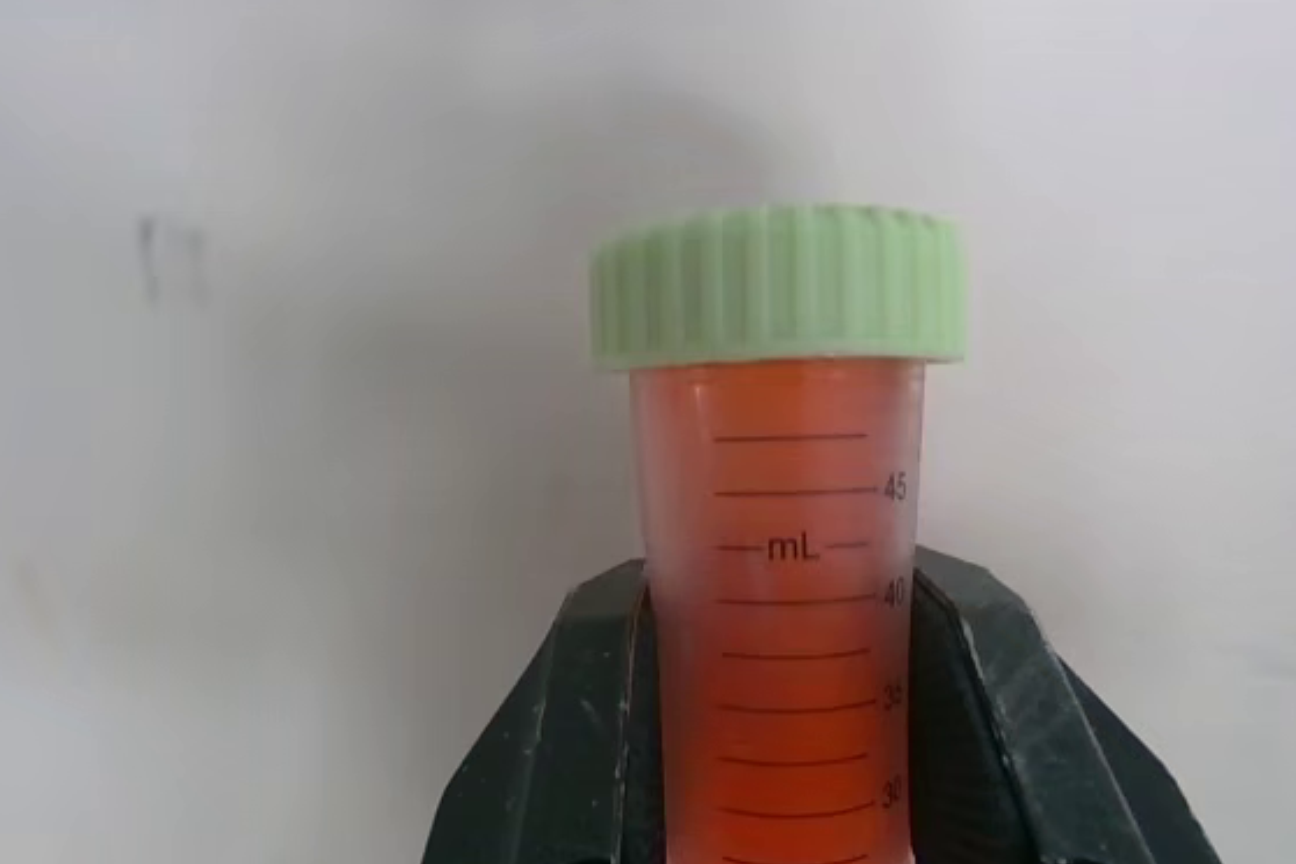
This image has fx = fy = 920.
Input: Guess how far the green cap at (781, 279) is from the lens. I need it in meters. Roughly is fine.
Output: 0.07
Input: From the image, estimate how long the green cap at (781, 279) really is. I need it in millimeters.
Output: 31
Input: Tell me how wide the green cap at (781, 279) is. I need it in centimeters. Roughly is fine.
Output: 1
